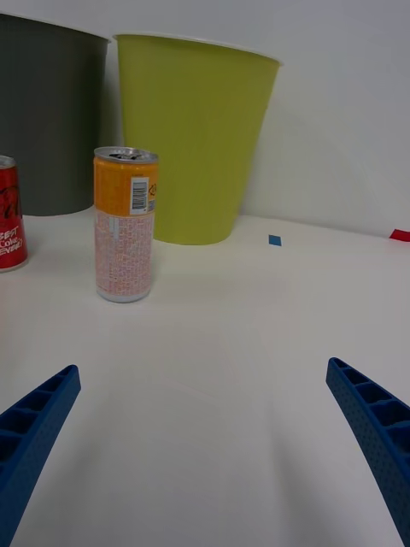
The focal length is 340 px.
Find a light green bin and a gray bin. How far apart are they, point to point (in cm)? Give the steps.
Light green bin: pixel (192, 138), depth ≈ 37.9 cm
Gray bin: pixel (47, 120), depth ≈ 41.0 cm
Gap across the image ≈ 18.4 cm
Depth gap = 41.0 − 37.9 = 3.1 cm
Total distance = √(gap across the image² + depth gap²) = √(18.4² + 3.1²) = 18.7 cm
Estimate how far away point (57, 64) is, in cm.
38.2
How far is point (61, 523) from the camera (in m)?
0.158
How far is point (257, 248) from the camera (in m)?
0.479
